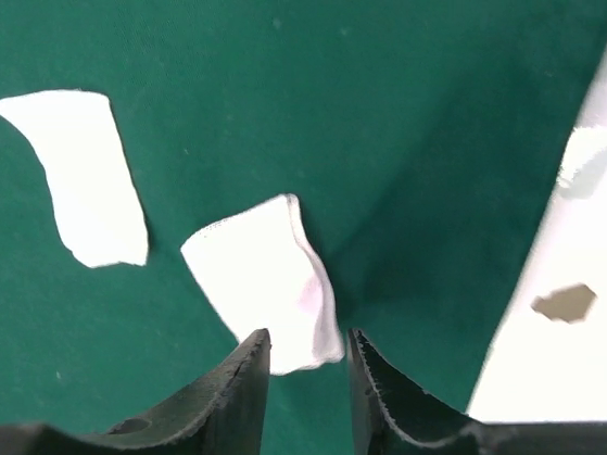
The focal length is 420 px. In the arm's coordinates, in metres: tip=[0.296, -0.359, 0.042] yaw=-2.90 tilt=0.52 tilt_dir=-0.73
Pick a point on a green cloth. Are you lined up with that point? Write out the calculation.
Green cloth: at (414, 119)
Spot straight below the gripper: (317, 322)
Error right in the image ≈ 0.028 m
Error up in the image ≈ 0.070 m
Image right, in the arm's axes = (cos(yaw), sin(yaw)) = (cos(-2.90), sin(-2.90)) = (-0.971, -0.239)
Image up, in the arm's axes = (-sin(yaw), cos(yaw)) = (0.239, -0.971)
Move = error right × image right + error up × image up = 0.028 × (-0.971, -0.239) + 0.070 × (0.239, -0.971) = (-0.010, -0.075) m
Goal = tip + move = (0.296, -0.359) + (-0.010, -0.075) = (0.286, -0.434) m
Length of the move = √((-0.010)² + (-0.075)²) = 0.076 m
Lined up (within 0.02 m)? 0.076 ≥ 0.02, so no
